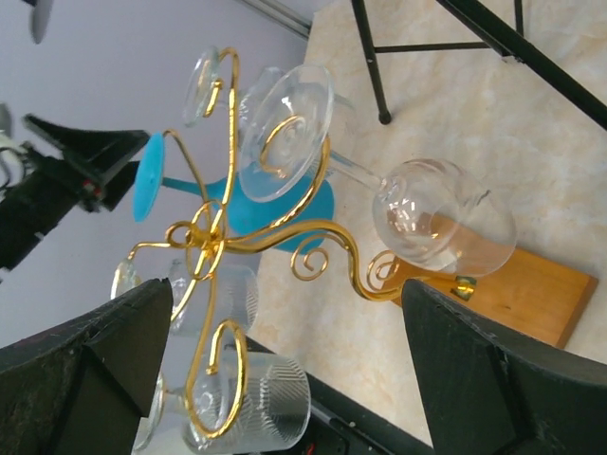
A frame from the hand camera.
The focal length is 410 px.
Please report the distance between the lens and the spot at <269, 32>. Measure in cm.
Roughly 89.6 centimetres.
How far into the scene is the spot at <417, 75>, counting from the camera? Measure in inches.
Roughly 23.6 inches.
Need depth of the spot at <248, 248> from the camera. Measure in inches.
I'd say 11.3 inches.
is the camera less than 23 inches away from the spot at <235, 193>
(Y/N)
Y
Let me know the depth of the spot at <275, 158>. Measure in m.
Its depth is about 0.202 metres.
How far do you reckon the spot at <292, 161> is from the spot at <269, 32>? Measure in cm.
81.4 centimetres
